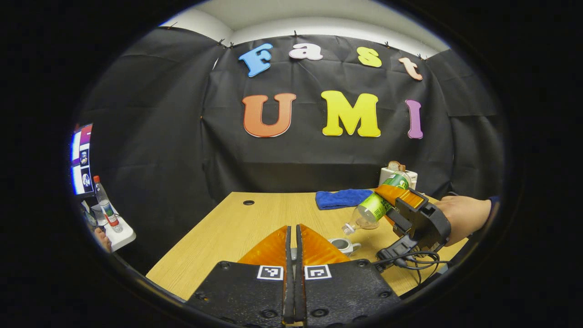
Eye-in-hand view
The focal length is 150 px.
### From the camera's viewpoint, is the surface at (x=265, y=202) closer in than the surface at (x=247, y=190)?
yes

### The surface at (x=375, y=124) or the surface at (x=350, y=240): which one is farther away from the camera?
the surface at (x=375, y=124)

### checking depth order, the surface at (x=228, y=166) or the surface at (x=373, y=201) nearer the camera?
the surface at (x=373, y=201)

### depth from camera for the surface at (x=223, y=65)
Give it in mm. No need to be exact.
720 mm

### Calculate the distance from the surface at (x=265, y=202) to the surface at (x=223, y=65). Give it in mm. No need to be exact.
1083 mm

